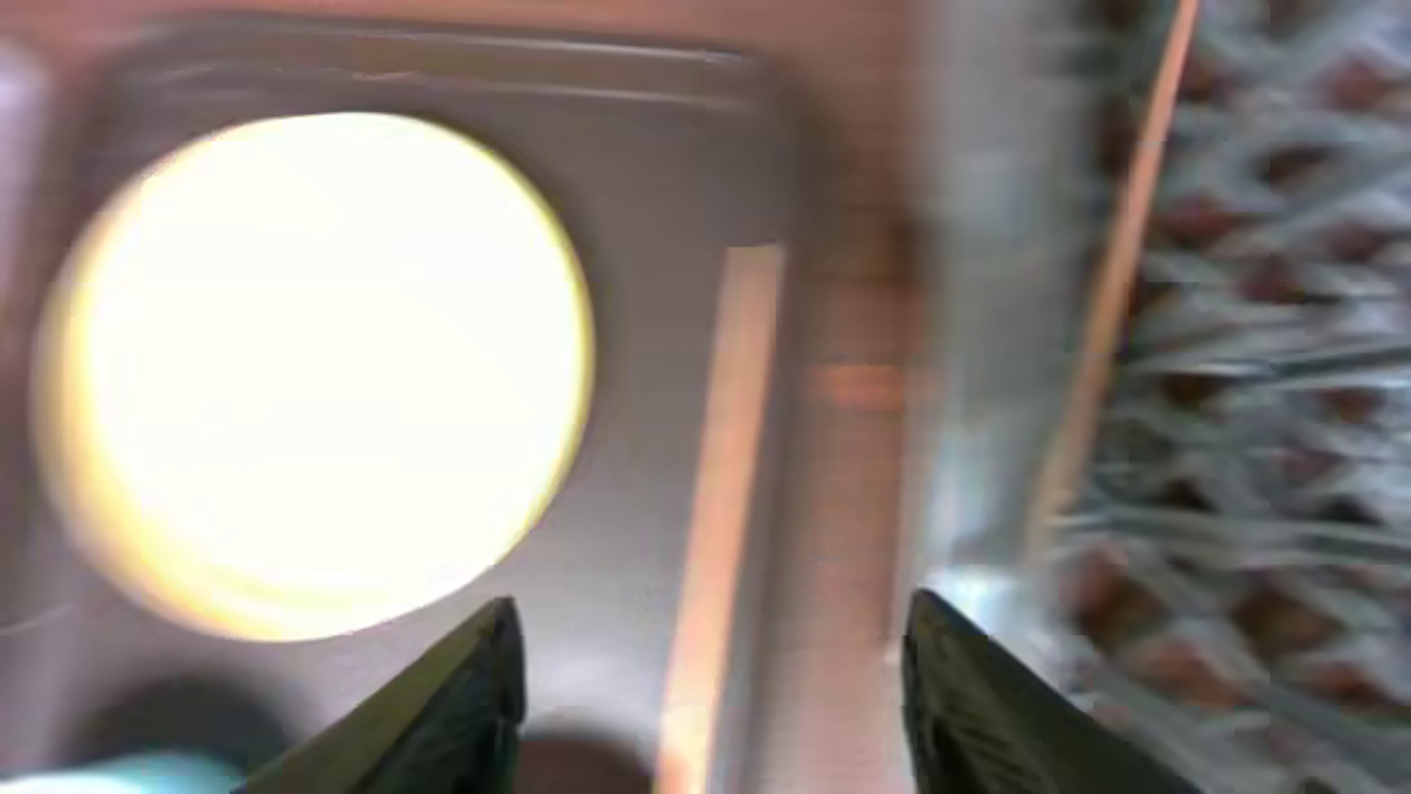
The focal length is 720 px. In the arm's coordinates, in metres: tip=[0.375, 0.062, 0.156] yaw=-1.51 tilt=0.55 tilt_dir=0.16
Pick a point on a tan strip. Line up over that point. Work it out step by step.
Tan strip: at (741, 356)
Where the gripper would land: (726, 544)
Gap right in the picture: about 0.005 m
Gap up in the picture: about 0.068 m
Picture right, in the arm's axes = (cos(yaw), sin(yaw)) = (cos(-1.51), sin(-1.51)) = (0.061, -0.998)
Picture up, in the arm's axes = (-sin(yaw), cos(yaw)) = (0.998, 0.061)
Move = gap right * picture right + gap up * picture up = 0.005 * (0.061, -0.998) + 0.068 * (0.998, 0.061) = (0.068, -0.001) m
Goal = tip + move = (0.375, 0.062) + (0.068, -0.001) = (0.443, 0.061) m
Length of the move = sqrt(0.068^2 + (-0.001)^2) = 0.068 m
Already lined up (within 0.02 m)? 0.068 >= 0.02, so no
